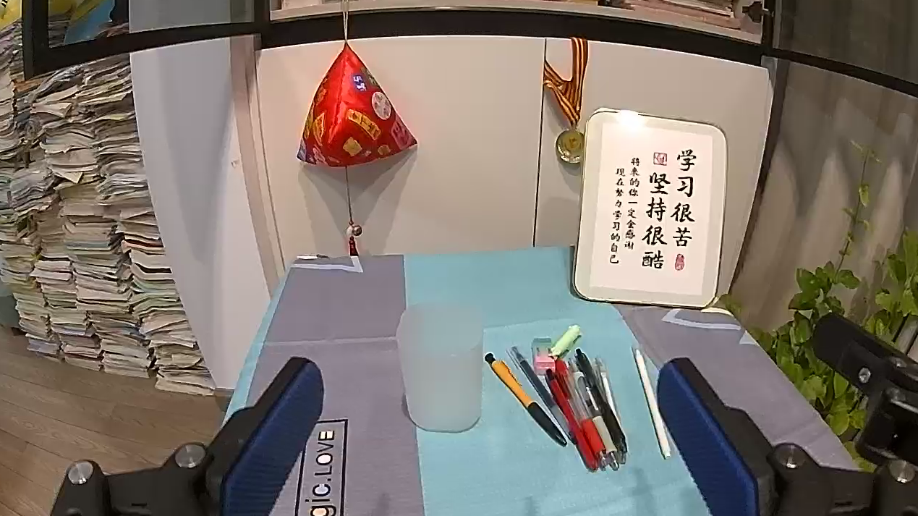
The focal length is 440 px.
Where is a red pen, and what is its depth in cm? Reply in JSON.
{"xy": [551, 380], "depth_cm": 40.9}
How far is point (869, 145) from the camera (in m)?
0.625
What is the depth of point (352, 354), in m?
0.442
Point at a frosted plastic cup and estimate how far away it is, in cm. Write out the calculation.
Location: (439, 337)
Edges: (402, 369), (483, 366)
Size in the image = √((483 − 402)² + (369 − 366)²) = 81 px
Real size ≈ 6.4 cm
Depth = focal length × real size / size in the image = 440 × 6.4 / 81 = 34.8 cm
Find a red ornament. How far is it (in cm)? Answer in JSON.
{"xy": [354, 125], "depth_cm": 61.3}
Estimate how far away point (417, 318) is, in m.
0.369
